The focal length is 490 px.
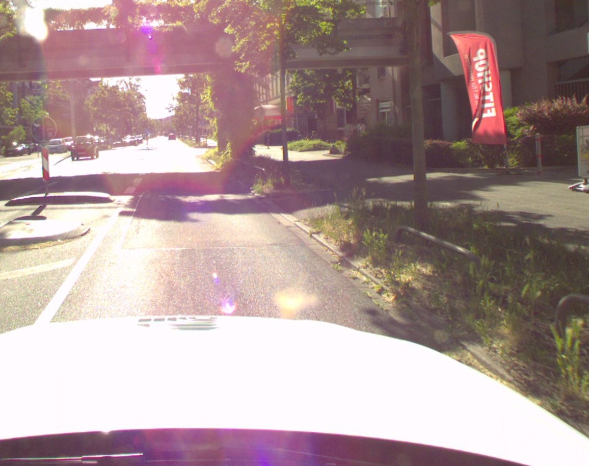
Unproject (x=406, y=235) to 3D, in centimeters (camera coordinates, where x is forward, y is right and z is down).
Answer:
(645, 122, -1)

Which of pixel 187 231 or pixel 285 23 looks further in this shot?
pixel 285 23

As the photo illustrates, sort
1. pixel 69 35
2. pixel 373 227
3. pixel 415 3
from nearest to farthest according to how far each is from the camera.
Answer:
pixel 415 3 → pixel 373 227 → pixel 69 35

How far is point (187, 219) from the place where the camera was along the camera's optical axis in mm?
8499

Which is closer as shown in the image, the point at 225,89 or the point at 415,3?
the point at 415,3

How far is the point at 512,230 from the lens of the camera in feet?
18.7

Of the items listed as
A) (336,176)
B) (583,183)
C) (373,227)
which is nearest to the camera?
(373,227)

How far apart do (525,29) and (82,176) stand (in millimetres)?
15428

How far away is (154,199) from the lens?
11145mm

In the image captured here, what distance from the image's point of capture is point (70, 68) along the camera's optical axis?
1978 cm

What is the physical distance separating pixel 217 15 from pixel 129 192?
4.98 m

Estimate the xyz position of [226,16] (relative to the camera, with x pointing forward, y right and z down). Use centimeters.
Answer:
(1164, -163, -527)

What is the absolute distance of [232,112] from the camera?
68.6 ft

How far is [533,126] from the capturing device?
47.5 feet

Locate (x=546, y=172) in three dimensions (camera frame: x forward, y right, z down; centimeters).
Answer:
(1302, 552, -151)

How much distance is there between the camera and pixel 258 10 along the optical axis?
384 inches

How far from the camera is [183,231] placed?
24.6 feet

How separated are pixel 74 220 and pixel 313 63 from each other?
793 inches

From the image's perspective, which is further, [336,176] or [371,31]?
[371,31]

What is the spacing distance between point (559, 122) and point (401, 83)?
1551cm

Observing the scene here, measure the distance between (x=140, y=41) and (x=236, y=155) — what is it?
6488mm

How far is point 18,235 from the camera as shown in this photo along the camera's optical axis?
21.4 ft

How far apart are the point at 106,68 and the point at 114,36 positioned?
1622mm
